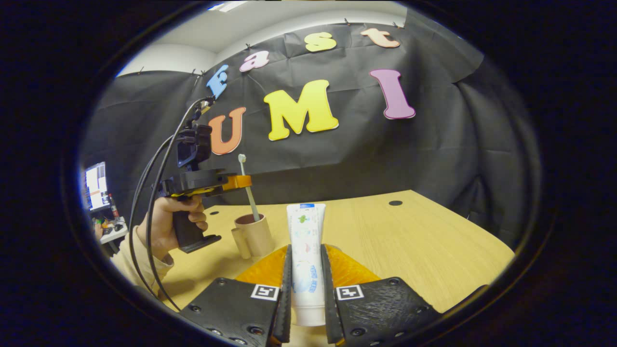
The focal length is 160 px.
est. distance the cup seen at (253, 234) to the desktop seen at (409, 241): 13.4 in
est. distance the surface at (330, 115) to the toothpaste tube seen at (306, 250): 26.3 in
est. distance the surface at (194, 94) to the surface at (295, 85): 44.1 in
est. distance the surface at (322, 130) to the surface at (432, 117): 20.8 in
